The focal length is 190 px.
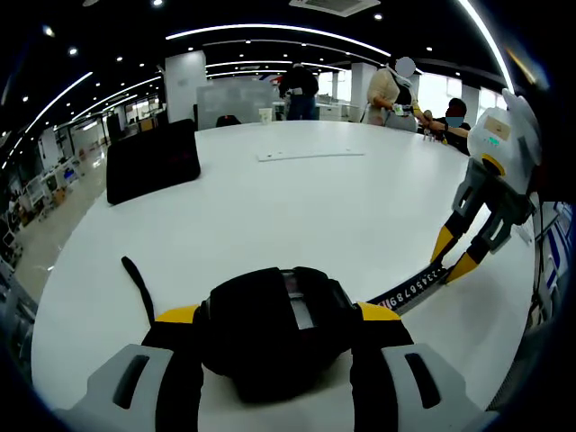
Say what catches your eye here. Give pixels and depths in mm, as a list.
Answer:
- black tape measure [271,334]: 67 mm

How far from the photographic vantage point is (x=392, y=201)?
30.1 centimetres

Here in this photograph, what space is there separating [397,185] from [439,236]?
0.21 m

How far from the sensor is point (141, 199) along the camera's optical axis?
1.014ft

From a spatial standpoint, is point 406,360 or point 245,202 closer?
point 406,360

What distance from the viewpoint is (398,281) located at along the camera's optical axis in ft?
0.57

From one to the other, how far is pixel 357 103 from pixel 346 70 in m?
1.50

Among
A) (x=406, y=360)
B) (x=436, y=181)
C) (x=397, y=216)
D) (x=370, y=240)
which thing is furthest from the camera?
(x=436, y=181)

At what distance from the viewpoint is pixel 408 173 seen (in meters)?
0.42

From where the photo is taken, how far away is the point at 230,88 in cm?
89.6

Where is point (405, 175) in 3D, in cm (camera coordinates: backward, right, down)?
(-39.8, 30.3, -10.7)

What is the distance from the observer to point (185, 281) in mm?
175

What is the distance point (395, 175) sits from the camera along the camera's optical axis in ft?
1.29

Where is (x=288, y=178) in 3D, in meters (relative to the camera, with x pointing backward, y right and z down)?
(-0.358, 0.009, -0.077)

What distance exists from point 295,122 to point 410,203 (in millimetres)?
785

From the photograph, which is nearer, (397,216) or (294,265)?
(294,265)

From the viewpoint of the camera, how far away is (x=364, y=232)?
23.7cm

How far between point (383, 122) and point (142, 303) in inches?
64.03
